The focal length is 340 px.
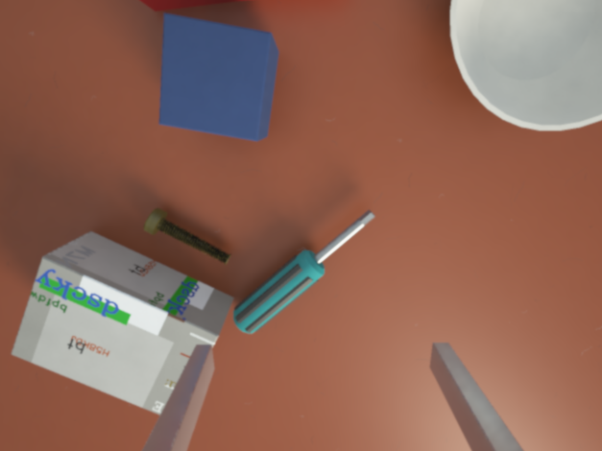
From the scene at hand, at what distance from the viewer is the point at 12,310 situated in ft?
0.930

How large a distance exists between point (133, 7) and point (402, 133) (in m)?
0.193

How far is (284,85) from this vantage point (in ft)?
0.754

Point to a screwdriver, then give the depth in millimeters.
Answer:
(289, 282), 247 millimeters

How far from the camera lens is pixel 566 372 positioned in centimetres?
29.5

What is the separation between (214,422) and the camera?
1.036ft

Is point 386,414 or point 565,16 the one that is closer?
point 565,16

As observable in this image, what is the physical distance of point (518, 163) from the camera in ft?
0.797

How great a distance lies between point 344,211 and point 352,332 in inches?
4.11

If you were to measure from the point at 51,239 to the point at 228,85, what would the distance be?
0.195 meters

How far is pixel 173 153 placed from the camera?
0.244m

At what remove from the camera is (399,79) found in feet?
0.747

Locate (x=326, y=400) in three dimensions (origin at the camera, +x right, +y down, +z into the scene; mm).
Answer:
(23, 156, 307)

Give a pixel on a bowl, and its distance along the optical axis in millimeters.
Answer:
(534, 56), 219 millimeters

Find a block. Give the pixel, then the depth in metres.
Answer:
(217, 78), 0.179 metres

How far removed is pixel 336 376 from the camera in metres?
0.299

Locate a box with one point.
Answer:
[117, 320]

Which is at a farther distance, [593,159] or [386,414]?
[386,414]

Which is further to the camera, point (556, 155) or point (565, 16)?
point (556, 155)

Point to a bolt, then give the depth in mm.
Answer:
(181, 234), 248 mm

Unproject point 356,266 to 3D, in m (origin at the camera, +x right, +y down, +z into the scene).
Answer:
(0.043, 0.032, 0.268)
